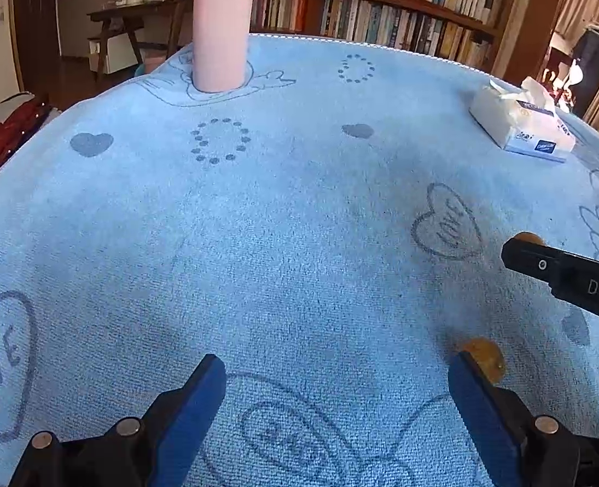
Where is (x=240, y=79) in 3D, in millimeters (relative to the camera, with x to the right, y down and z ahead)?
(-74, -197, 366)

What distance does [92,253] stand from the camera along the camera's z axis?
16.0 centimetres

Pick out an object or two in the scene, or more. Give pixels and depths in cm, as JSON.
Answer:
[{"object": "pink flask", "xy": [221, 23], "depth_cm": 29.5}, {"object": "towel", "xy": [286, 234], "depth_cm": 20.6}, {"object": "held fruit", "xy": [529, 238], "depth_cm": 17.0}]

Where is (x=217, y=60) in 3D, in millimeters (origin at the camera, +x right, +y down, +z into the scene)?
(-95, -203, 328)

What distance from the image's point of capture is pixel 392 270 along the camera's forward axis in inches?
7.76

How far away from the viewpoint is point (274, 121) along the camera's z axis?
293 millimetres

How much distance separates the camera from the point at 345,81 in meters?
0.385

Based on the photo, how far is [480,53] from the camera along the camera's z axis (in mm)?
988

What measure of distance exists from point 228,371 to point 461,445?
0.118m

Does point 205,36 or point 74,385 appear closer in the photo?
point 74,385

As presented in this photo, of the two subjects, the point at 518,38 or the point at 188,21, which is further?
the point at 188,21

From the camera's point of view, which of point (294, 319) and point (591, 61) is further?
point (591, 61)

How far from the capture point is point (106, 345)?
0.136 meters

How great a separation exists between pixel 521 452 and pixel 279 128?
284mm

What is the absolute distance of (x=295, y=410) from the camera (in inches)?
5.40

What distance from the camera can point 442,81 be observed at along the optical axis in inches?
16.06

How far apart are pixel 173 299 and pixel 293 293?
0.064m

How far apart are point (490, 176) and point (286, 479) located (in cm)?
30.1
